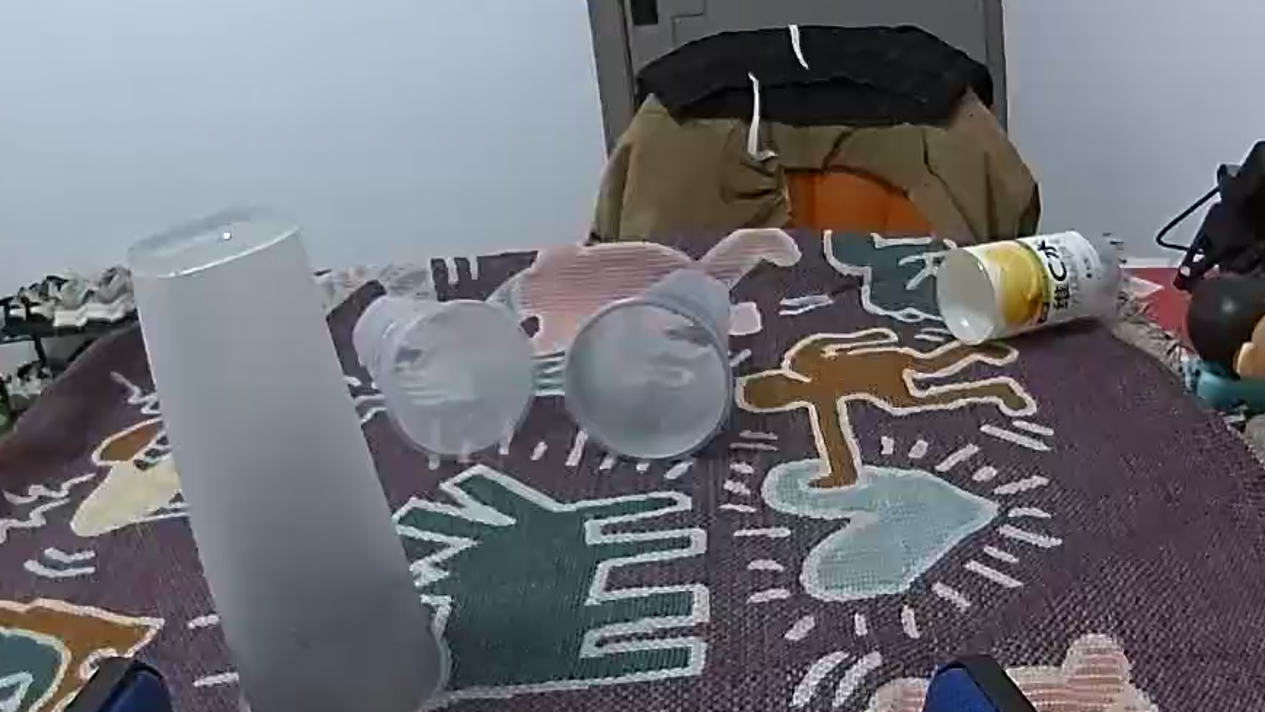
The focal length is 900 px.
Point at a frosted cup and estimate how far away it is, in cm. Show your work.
Pixel: (331, 644)
Opposite edges: (188, 515), (369, 453)
Size in pixels = √((369 − 188)² + (515 − 453)²) = 191 px
True size ≈ 6.4 cm
Depth = focal length × true size ÷ size in pixels = 900 × 6.4 ÷ 191 = 30.2 cm
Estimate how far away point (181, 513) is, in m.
0.479
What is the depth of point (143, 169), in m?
2.017
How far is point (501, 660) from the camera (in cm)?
34.1
